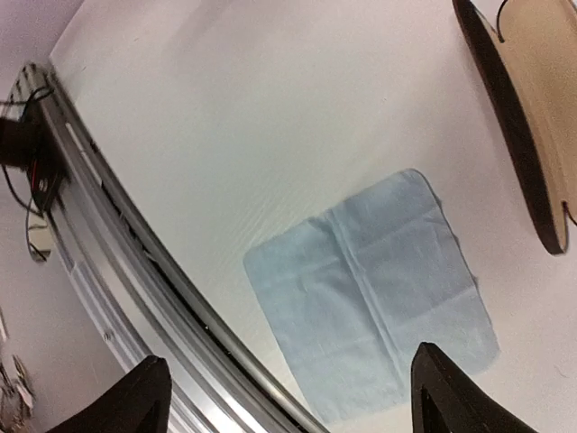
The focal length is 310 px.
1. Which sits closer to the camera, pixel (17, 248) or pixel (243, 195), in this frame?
Pixel (243, 195).
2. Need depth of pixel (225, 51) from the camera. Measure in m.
Approximately 0.232 m.
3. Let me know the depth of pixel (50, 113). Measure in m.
Approximately 0.321 m.
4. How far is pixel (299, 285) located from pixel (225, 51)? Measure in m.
Approximately 0.195 m.
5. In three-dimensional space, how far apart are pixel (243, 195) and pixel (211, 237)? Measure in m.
Approximately 0.041 m.
